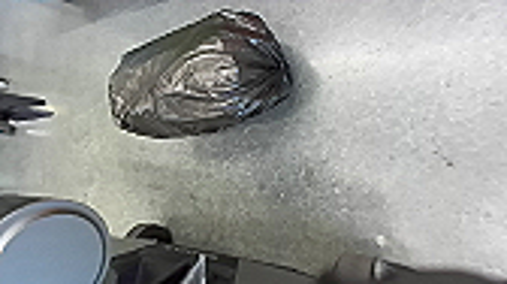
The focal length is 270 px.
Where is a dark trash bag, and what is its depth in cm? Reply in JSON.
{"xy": [200, 80], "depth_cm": 46.2}
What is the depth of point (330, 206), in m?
0.552
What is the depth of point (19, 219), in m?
0.255
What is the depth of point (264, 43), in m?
0.488
